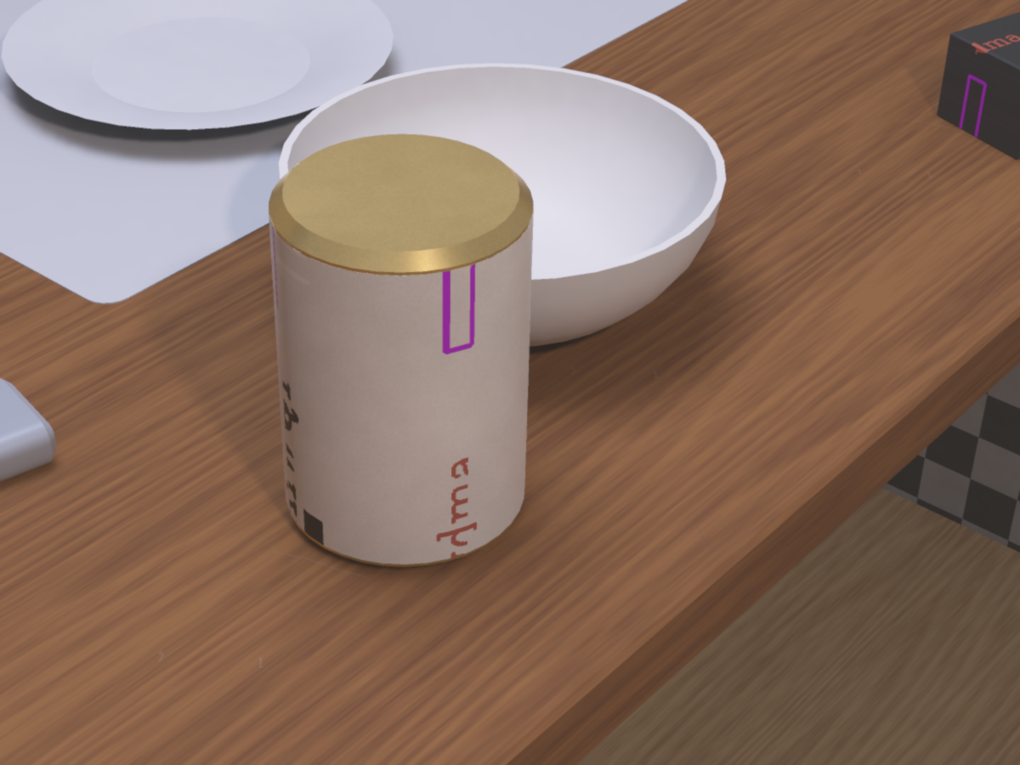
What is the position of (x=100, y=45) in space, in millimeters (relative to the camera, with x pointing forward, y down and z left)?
(845, -148, 180)

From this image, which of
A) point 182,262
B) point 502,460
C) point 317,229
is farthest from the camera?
point 182,262

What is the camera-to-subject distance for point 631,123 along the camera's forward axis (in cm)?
72.0

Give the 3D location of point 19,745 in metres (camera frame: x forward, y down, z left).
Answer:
(0.510, 0.096, 0.130)

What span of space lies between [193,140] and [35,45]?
0.096m

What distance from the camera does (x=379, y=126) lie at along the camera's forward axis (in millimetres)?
721

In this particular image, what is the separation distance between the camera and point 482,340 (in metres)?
0.530

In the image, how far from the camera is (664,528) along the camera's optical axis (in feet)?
1.935

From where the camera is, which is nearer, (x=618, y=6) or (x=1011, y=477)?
(x=618, y=6)

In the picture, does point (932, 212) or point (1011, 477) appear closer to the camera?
point (932, 212)

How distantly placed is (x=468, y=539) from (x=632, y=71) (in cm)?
34.0

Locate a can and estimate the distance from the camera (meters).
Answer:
(403, 346), 0.521 meters

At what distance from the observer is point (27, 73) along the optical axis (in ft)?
2.627

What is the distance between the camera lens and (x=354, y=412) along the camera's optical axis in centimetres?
53.6

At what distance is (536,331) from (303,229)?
130 millimetres

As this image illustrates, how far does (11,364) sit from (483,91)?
0.677 ft

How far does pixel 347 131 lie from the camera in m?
0.711

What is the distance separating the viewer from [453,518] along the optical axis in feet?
1.838
